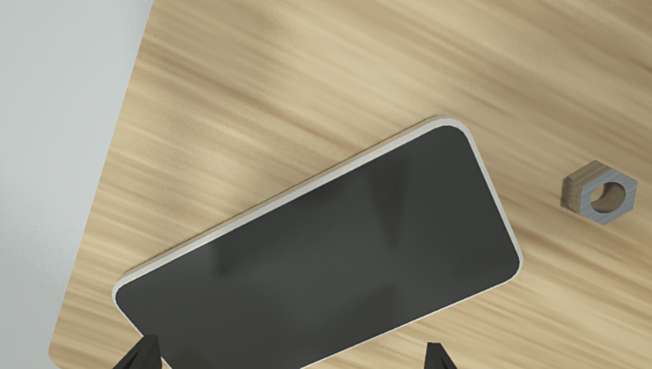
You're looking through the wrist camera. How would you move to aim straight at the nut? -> Right: 11.6 cm, up: 3.3 cm
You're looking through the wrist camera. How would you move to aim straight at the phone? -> Right: 1.2 cm, up: 1.0 cm
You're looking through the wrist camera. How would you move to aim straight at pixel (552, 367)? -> Right: 11.3 cm, down: 5.2 cm
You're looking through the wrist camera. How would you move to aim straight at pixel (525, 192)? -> Right: 8.6 cm, up: 3.5 cm
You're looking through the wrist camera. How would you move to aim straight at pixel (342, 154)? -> Right: 1.6 cm, up: 5.0 cm
